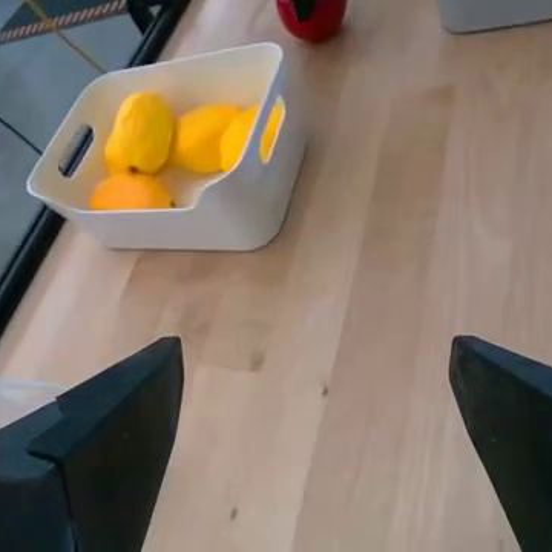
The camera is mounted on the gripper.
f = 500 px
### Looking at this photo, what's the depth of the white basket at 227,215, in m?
0.334 meters.

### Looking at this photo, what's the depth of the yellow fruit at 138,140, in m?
0.384 meters.

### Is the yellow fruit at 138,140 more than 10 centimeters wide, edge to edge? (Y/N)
N.

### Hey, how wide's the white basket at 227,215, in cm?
21.7 centimeters.

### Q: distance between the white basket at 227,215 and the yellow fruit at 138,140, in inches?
4.3 inches.

